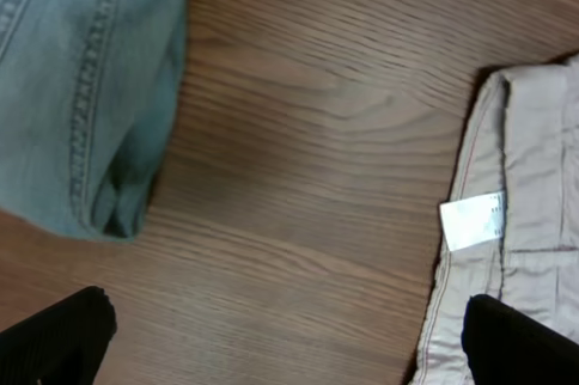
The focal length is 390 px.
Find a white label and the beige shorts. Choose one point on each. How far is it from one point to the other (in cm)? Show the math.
White label: pixel (471, 215), depth ≈ 28.3 cm
Beige shorts: pixel (567, 140), depth ≈ 27.2 cm
Gap across the image ≈ 8.4 cm
Depth gap = 28.3 − 27.2 = 1.1 cm
Total distance = √(gap across the image² + depth gap²) = √(8.4² + 1.1²) = 8.5 cm
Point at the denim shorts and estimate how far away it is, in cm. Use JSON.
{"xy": [46, 32], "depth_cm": 20.1}
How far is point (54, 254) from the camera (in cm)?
27.9
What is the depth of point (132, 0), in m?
0.20
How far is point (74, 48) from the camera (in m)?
0.20
